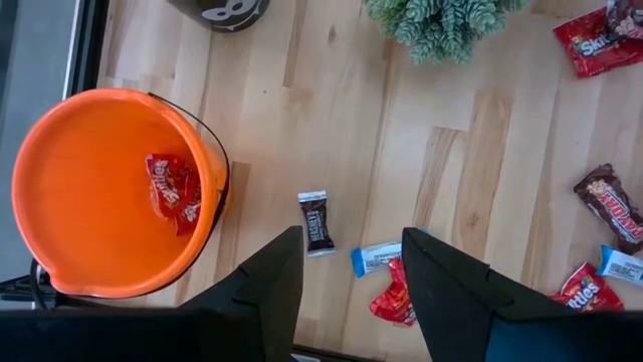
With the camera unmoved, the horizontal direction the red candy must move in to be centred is left.
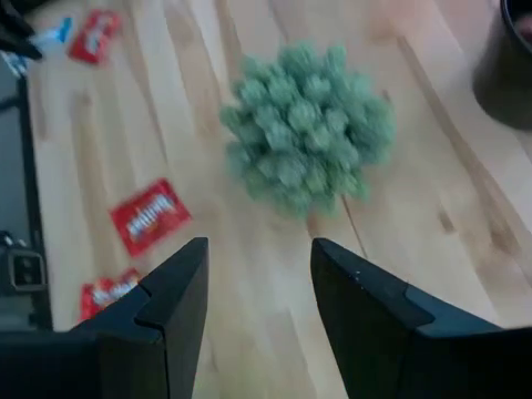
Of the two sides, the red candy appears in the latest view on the left.
